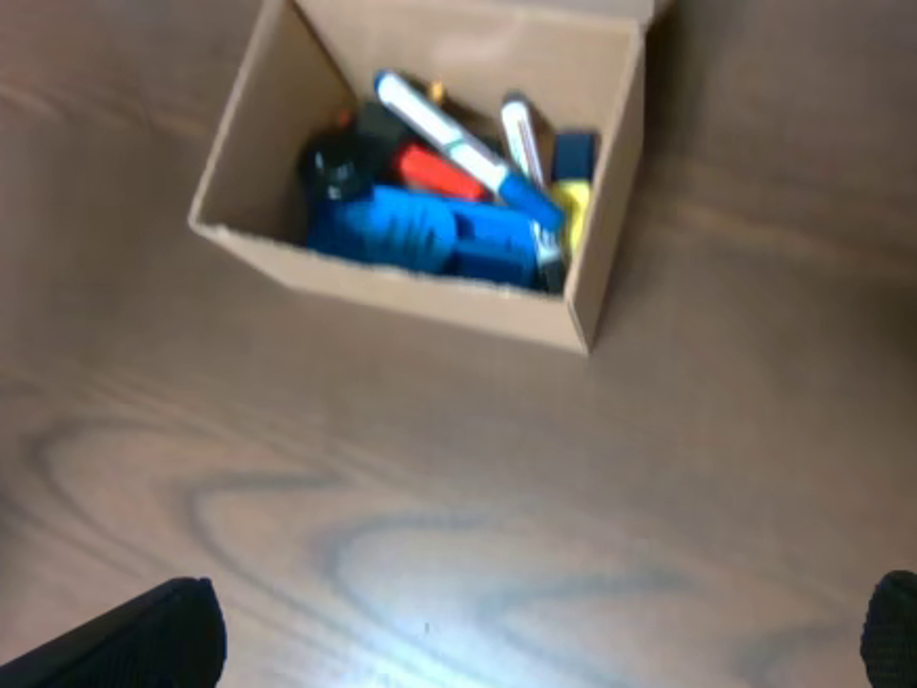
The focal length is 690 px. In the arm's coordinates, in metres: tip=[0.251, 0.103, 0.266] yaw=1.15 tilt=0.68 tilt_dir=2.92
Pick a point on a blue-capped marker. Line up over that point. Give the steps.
Blue-capped marker: pixel (438, 127)
Where the gripper would land: (619, 561)
Error right in the picture ≈ -0.091 m
Error up in the picture ≈ 0.231 m
Picture right, in the arm's axes = (cos(yaw), sin(yaw)) = (cos(1.15), sin(1.15)) = (0.408, 0.913)
Picture up, in the arm's axes = (-sin(yaw), cos(yaw)) = (-0.913, 0.408)
Move = error right × picture right + error up × picture up = -0.091 × (0.408, 0.913) + 0.231 × (-0.913, 0.408) = (-0.248, 0.011) m
Goal = tip + move = (0.251, 0.103) + (-0.248, 0.011) = (0.003, 0.114) m
Distance to move = √((-0.248)² + 0.011²) = 0.248 m
Lined up before the move (within 0.02 m)? 0.248 ≥ 0.02, so no
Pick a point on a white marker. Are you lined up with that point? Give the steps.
White marker: pixel (516, 116)
Where the gripper would land: (619, 561)
Error right in the picture ≈ -0.049 m
Error up in the picture ≈ 0.240 m
Picture right, in the arm's axes = (cos(yaw), sin(yaw)) = (cos(1.15), sin(1.15)) = (0.408, 0.913)
Picture up, in the arm's axes = (-sin(yaw), cos(yaw)) = (-0.913, 0.408)
Move = error right × picture right + error up × picture up = -0.049 × (0.408, 0.913) + 0.240 × (-0.913, 0.408) = (-0.239, 0.053) m
Goal = tip + move = (0.251, 0.103) + (-0.239, 0.053) = (0.012, 0.156) m
Distance to move = √((-0.239)² + 0.053²) = 0.245 m
Lined up (within 0.02 m)? 0.245 ≥ 0.02, so no
